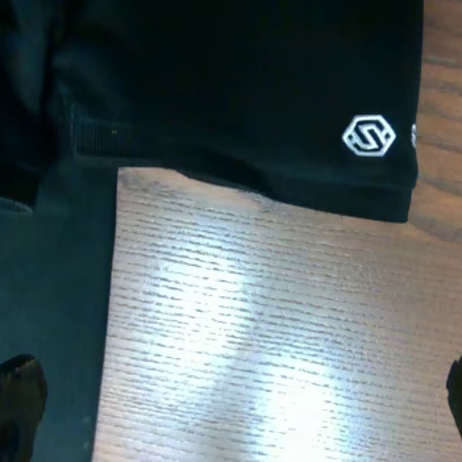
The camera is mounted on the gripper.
What's the logo @ (369, 137)'s width in inches? Leave out the unit. -> 0.7
depth of the logo @ (369, 137)
In inches, please. Leave out the unit. -> 6.5
